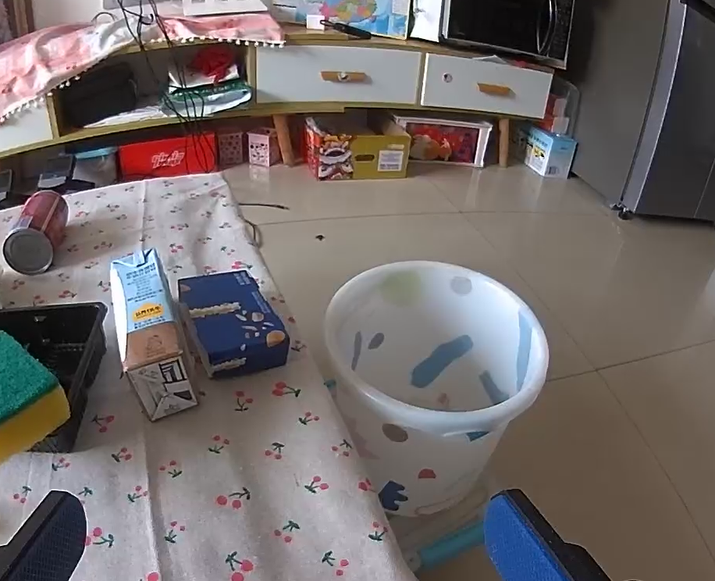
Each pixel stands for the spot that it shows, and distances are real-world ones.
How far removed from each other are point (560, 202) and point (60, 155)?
4.894ft

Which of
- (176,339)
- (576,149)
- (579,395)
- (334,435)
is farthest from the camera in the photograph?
(576,149)

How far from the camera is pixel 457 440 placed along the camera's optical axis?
0.330m

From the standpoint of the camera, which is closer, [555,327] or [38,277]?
[38,277]

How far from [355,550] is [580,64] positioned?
1756 millimetres

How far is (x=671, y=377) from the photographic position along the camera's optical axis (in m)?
0.846

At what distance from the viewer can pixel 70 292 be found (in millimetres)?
358

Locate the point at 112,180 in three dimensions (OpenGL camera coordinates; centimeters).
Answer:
(-68.4, 33.5, -122.4)

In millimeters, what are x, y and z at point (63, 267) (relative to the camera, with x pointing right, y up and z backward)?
(-268, 29, -385)

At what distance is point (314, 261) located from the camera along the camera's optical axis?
0.996 metres

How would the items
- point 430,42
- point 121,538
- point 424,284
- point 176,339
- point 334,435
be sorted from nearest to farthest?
point 121,538 < point 176,339 < point 334,435 < point 424,284 < point 430,42

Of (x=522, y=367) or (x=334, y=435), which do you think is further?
(x=522, y=367)

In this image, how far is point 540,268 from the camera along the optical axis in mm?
1098

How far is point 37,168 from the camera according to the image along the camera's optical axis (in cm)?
109.6

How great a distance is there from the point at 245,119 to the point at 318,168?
0.274 m

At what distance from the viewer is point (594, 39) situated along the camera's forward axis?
1359 millimetres

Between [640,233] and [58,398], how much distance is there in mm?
1623

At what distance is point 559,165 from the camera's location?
1.615 m

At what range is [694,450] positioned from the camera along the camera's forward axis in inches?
27.39

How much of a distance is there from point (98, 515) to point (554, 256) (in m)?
1.162

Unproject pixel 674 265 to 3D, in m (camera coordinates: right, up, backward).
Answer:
(0.989, 0.112, -1.260)

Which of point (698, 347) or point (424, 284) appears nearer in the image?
point (424, 284)

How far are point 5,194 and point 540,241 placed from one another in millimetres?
1397
